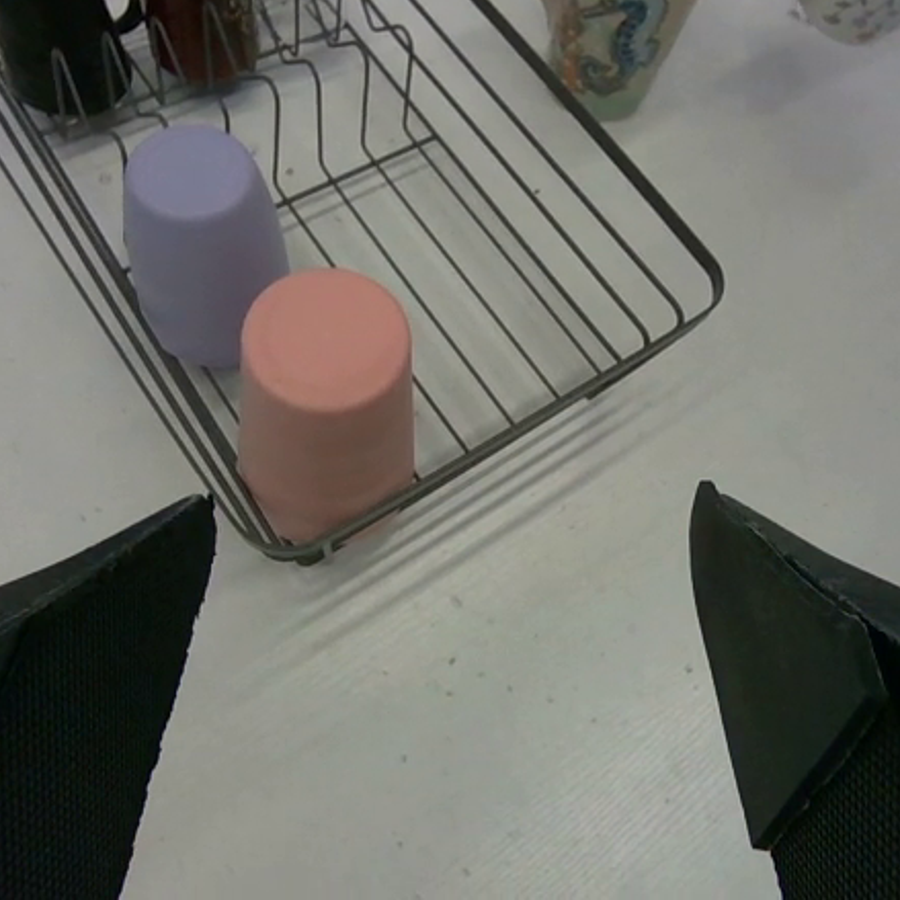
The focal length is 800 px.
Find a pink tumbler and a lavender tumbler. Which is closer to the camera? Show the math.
Pink tumbler: at (324, 341), depth ≈ 28.6 cm
Lavender tumbler: at (201, 228), depth ≈ 32.8 cm
Comparison: 28.6 < 32.8
Closer: pink tumbler
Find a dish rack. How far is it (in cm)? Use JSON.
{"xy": [433, 162], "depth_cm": 51.9}
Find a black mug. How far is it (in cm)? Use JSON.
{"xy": [64, 64], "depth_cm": 43.2}
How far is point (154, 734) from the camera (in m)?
0.126
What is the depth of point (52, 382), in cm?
42.1
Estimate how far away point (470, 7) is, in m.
0.584
